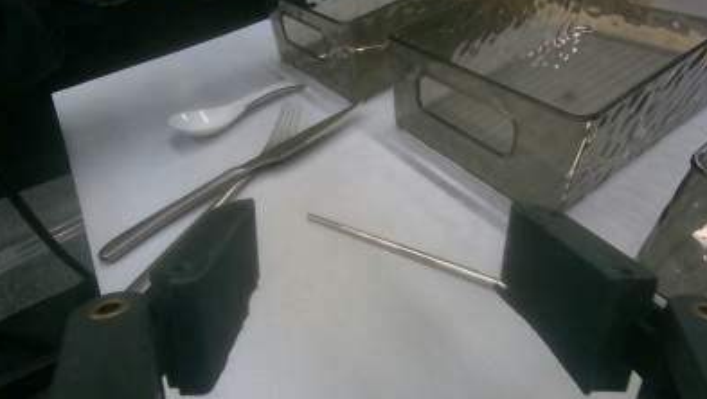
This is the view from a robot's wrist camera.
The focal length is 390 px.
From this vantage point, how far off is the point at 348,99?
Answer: 36.3 centimeters
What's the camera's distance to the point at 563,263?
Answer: 7.8 centimeters
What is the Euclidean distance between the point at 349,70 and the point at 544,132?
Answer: 18.2 centimeters
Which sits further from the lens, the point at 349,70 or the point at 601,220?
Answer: the point at 349,70
